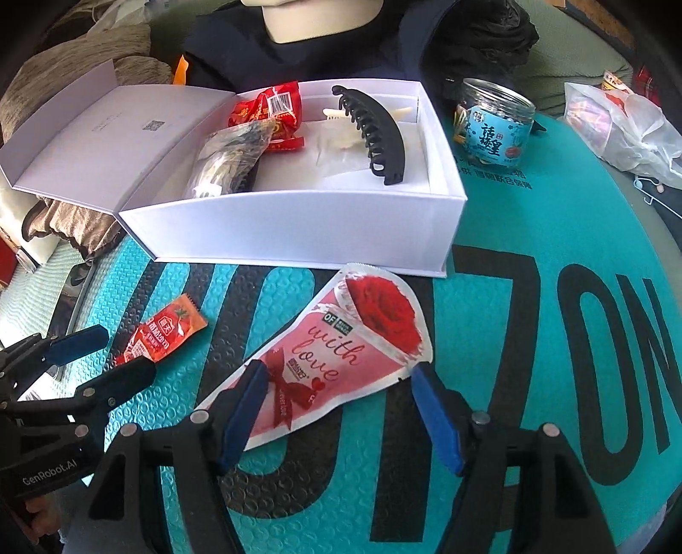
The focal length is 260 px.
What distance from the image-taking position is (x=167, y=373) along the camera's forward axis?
12.7 centimetres

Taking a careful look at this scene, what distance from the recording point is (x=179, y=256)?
166mm

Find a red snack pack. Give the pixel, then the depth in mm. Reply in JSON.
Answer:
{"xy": [267, 108], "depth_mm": 215}

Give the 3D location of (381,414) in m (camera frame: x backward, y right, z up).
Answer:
(-0.111, 0.020, -0.056)

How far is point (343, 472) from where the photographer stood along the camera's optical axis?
9.8 cm

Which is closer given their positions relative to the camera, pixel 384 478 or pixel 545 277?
pixel 384 478

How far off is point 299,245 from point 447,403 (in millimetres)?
104

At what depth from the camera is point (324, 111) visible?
199 mm

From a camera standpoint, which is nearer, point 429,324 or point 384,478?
point 384,478

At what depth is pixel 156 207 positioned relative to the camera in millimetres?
120

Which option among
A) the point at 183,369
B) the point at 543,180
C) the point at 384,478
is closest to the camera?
the point at 384,478

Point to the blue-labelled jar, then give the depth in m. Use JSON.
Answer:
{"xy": [496, 124], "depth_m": 0.155}

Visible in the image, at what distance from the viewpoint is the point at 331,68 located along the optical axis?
209 millimetres

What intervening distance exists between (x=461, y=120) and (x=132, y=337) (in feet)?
1.03

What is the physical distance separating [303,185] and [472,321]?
0.15 metres

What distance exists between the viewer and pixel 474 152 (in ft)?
0.63

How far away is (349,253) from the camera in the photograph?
0.14 meters

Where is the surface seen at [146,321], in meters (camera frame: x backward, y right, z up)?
(-0.132, -0.121, -0.018)

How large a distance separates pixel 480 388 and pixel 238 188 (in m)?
0.20

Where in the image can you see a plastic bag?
(617, 128)
